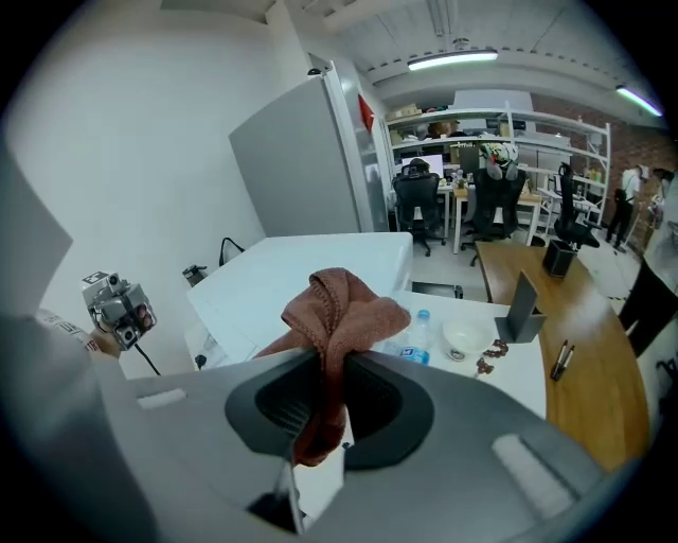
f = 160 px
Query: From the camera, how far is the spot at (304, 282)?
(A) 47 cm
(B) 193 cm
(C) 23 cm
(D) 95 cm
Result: (C) 23 cm
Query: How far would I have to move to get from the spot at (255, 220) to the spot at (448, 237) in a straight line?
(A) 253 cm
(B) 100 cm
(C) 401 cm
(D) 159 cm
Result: (A) 253 cm
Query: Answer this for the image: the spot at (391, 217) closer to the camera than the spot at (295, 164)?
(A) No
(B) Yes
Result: (A) No
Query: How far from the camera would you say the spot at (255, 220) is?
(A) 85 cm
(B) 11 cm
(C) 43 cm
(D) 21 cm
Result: (A) 85 cm
